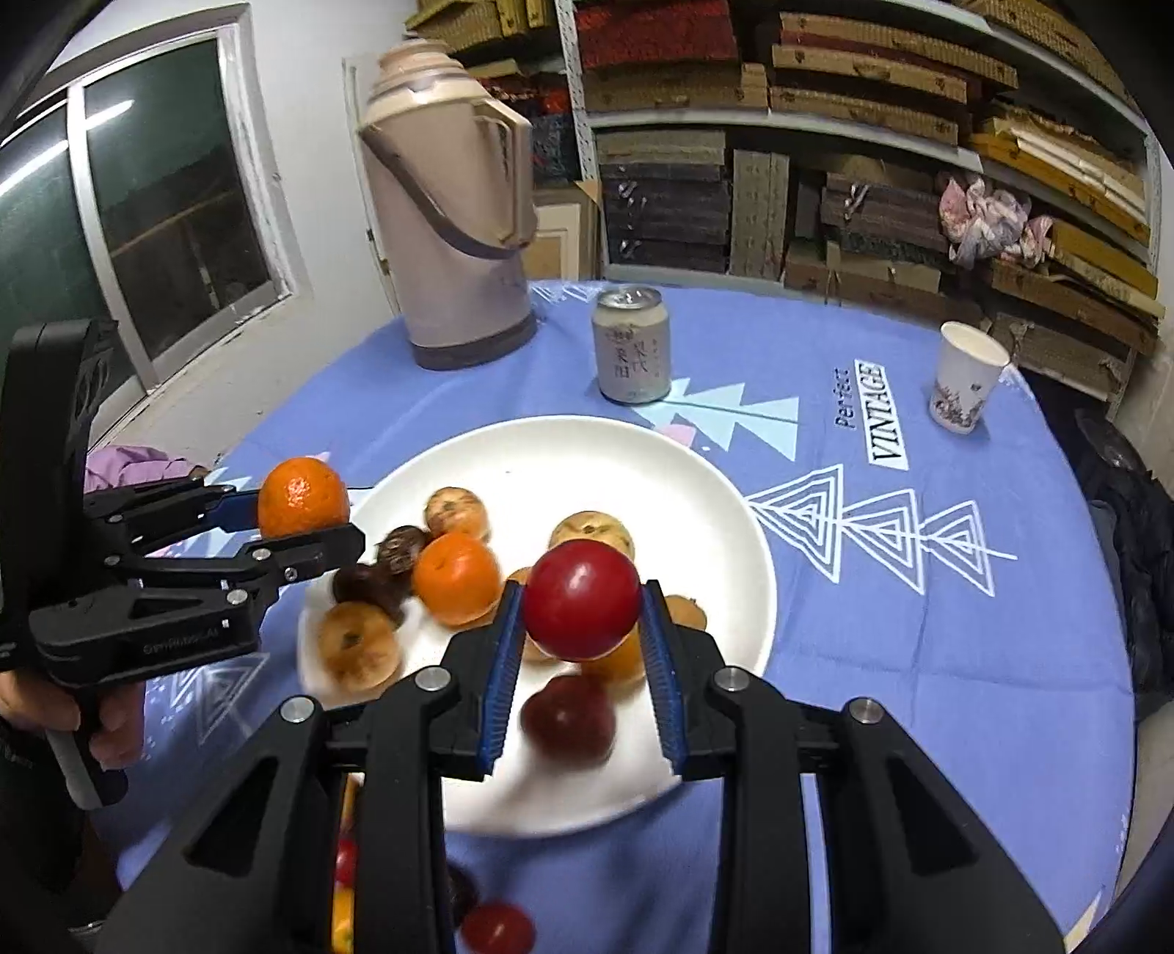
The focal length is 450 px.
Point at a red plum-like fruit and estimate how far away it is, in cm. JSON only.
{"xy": [582, 599], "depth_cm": 10.9}
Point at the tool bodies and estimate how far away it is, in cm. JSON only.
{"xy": [392, 783], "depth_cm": 4.9}
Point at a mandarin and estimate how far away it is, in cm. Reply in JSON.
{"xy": [303, 496], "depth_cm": 15.7}
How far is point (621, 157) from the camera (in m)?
1.09
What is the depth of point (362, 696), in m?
0.20
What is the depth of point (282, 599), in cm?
26.5
